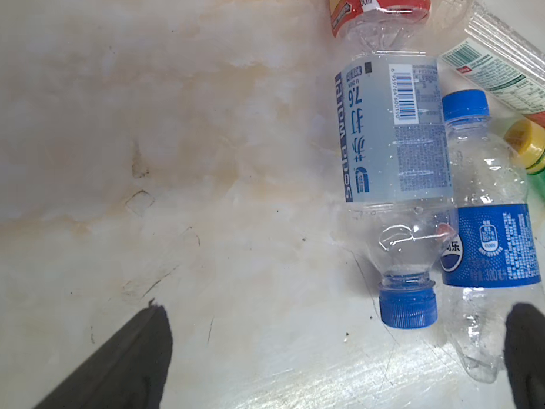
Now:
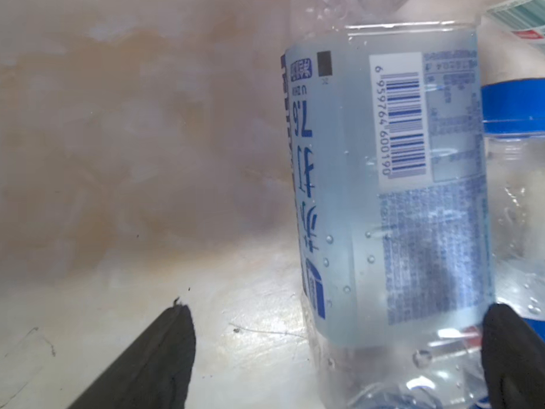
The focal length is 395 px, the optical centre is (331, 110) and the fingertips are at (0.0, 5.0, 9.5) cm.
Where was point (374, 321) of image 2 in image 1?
[393, 188]
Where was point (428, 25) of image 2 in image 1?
[414, 53]
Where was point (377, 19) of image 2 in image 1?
[390, 50]
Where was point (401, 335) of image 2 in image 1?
[407, 198]
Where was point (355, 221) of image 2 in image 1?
[384, 138]
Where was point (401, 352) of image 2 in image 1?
[406, 208]
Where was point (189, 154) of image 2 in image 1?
[280, 131]
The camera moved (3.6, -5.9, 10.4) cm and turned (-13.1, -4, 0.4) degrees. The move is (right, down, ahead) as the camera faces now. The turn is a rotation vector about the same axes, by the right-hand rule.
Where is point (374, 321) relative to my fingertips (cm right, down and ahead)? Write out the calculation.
Match in image 1: (393, 188)
Lens distortion: small
Without the rotation = (393, 188) rotated by (13.1, 4, -0.4) degrees = (421, 97)
Disparity in y = 97 - 321 = -224 px
Pixels from centre = 97 - 110 = -13 px
Depth = (focal length × move down - pixels from centre × move ahead) / disparity = (395 × (-5.9) - (-13) × 10.4) / (-224) = (-2330.5 - (-135.2)) / (-224) = -2195.3 / (-224) = 9.8 cm
Right of the camera ≈ 1.1 cm
Down from the camera ≈ 4.9 cm
Offset = (right, down, depth) - fingertips = (1.1, 4.9, 9.8) - (0.0, 5.0, 9.5) = (1.1, -0.1, 0.3) cm
Between the fingers? yes
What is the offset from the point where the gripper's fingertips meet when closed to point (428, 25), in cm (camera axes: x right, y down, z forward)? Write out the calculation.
Match in image 1: (414, 53)
Lens distortion: small
Without the rotation = (414, 53) rotated by (13.1, 4, -0.4) degrees = (449, -47)
Disparity in y = -47 - 25 = -72 px
Pixels from centre = -47 - 110 = -157 px
Depth = (focal length × move down - pixels from centre × move ahead) / disparity = (395 × (-5.9) - (-157) × 10.4) / (-72) = (-2330.5 - (-1632.8)) / (-72) = -697.7 / (-72) = 9.7 cm
Right of the camera = (x - centre x) × depth / focal length = (428 - 331) × 9.7 / 395 = 2.4 cm
Down from the camera = (y - centre y) × depth / focal length = (25 - 110) × 9.7 / 395 = -2.1 cm
Offset = (right, down, depth) - fingertips = (2.4, -2.1, 9.7) - (0.0, 5.0, 9.5) = (2.4, -7.1, 0.2) cm
Between the fingers? no
